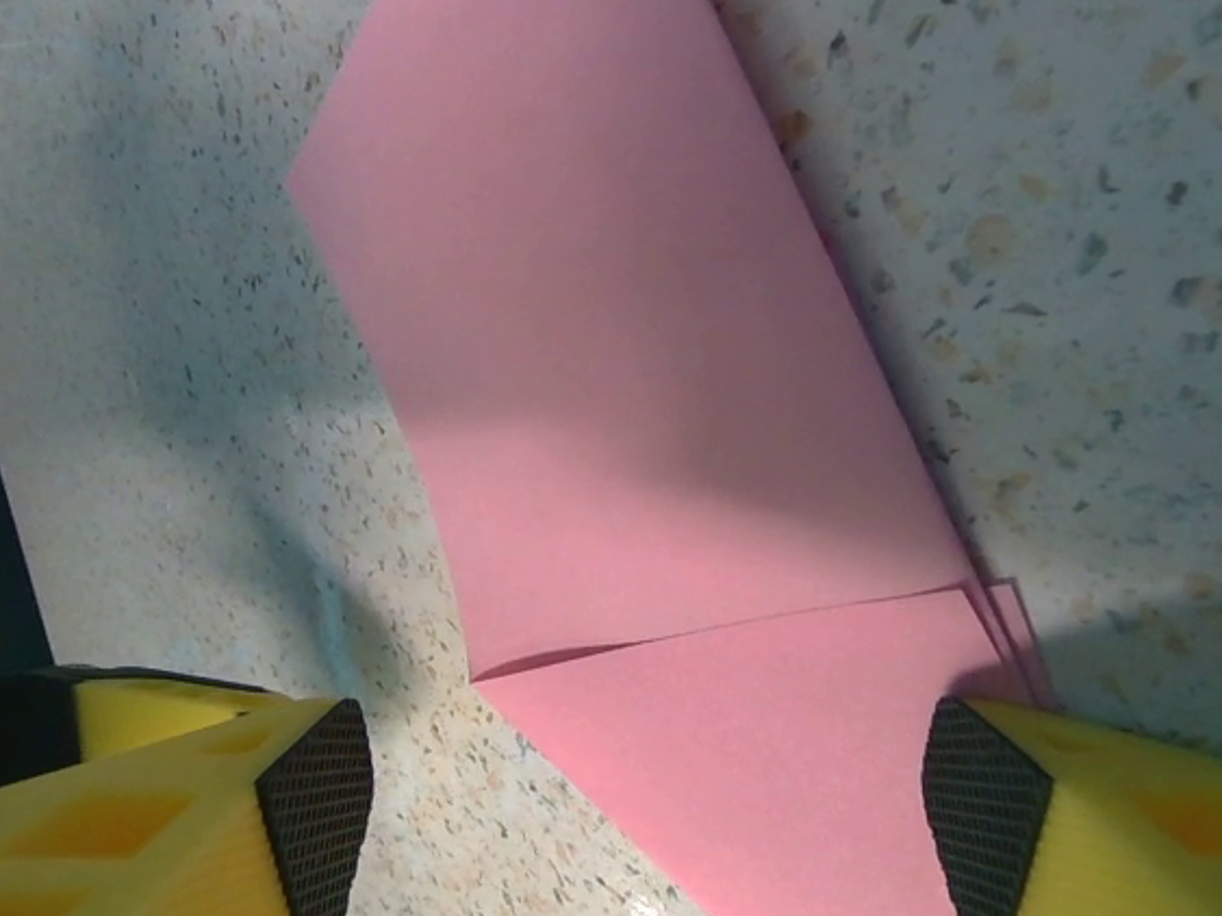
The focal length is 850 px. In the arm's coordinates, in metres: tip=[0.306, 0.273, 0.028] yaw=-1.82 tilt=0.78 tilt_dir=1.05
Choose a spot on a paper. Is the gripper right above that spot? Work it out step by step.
Paper: pixel (682, 493)
Where the gripper would land: (773, 659)
Error right in the picture ≈ -0.014 m
Error up in the picture ≈ 0.019 m
Picture right, in the arm's axes = (cos(yaw), sin(yaw)) = (cos(-1.82), sin(-1.82)) = (-0.247, -0.969)
Picture up, in the arm's axes = (-sin(yaw), cos(yaw)) = (0.969, -0.247)
Move = error right × picture right + error up × picture up = -0.014 × (-0.247, -0.969) + 0.019 × (0.969, -0.247) = (0.022, 0.009) m
Goal = tip + move = (0.306, 0.273) + (0.022, 0.009) = (0.328, 0.282) m
Distance to move = √(0.022² + 0.009²) = 0.024 m
Lined up (within 0.02 m)? 0.024 ≥ 0.02, so no
